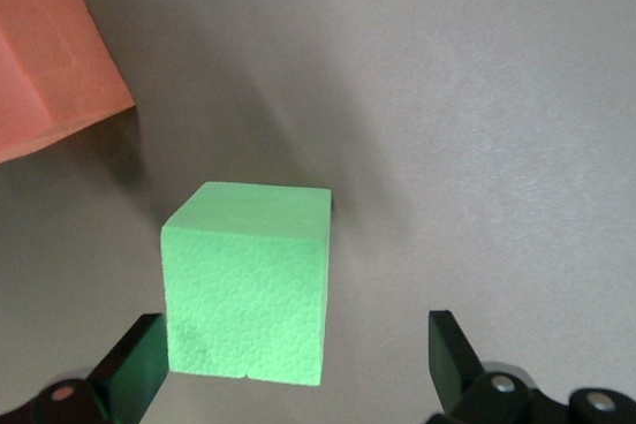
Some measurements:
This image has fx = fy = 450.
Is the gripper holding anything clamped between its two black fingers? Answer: No, the fingers are open
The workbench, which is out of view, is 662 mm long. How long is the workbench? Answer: The workbench is 662 mm long.
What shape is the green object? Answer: The green object is shaped roughly like a cube.
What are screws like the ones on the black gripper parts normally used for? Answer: Screws are normally used to fasten parts together.
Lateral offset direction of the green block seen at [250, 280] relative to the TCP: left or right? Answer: left
